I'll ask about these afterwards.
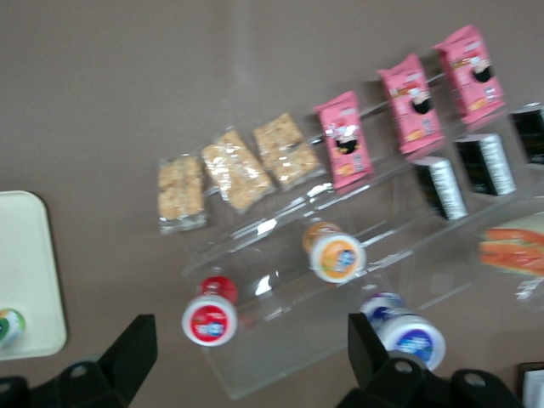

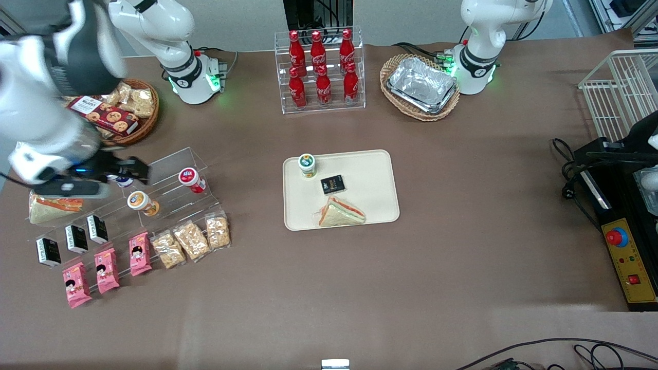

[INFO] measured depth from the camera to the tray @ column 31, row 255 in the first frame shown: 50.6 cm.
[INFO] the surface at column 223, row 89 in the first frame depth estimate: 48.9 cm.
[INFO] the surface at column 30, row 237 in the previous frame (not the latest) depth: 50.2 cm.
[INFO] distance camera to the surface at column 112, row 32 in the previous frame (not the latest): 47.1 cm.
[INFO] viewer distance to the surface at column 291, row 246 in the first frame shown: 52.4 cm.
